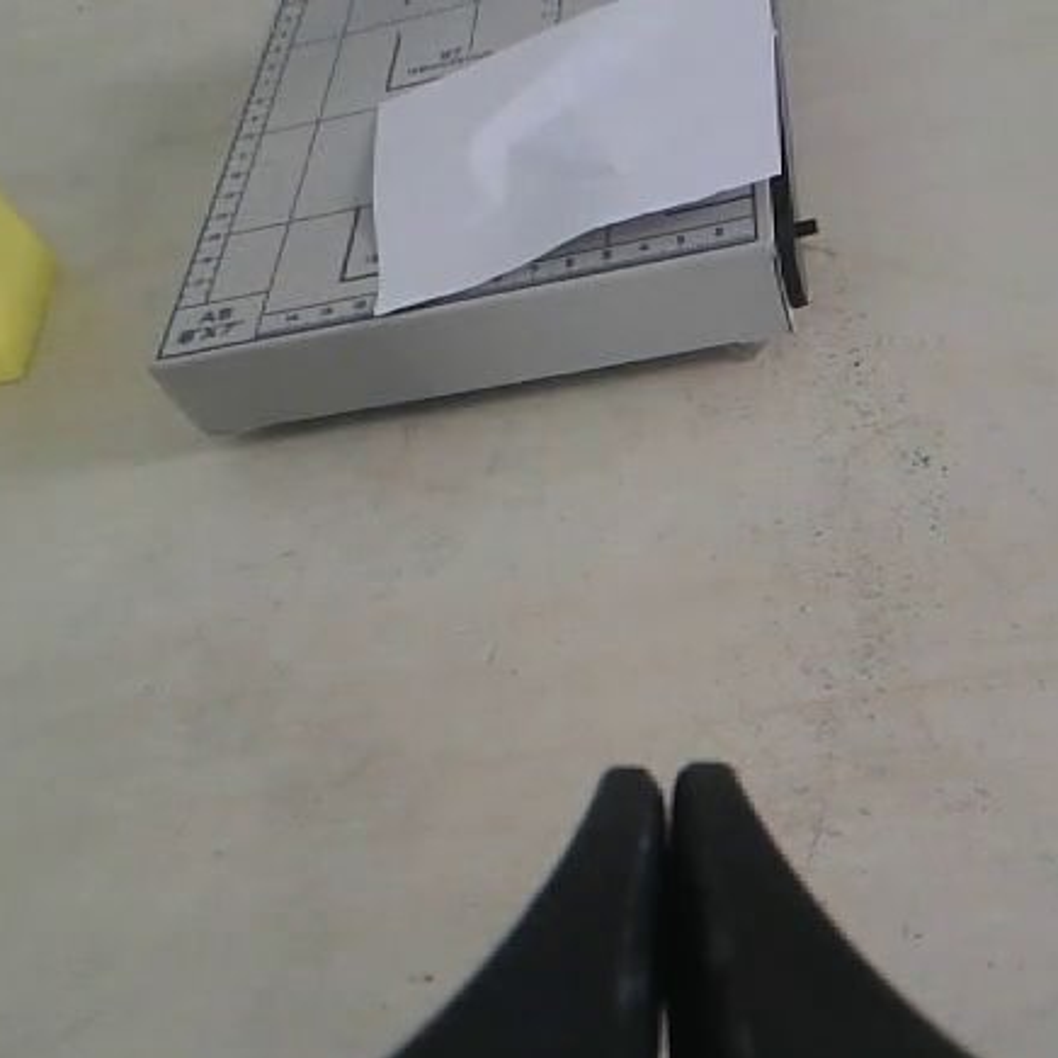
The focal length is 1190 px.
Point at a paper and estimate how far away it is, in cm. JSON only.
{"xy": [632, 110], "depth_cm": 34.1}
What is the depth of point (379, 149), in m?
0.37
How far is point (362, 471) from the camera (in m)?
0.35
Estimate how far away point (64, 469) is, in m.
0.38
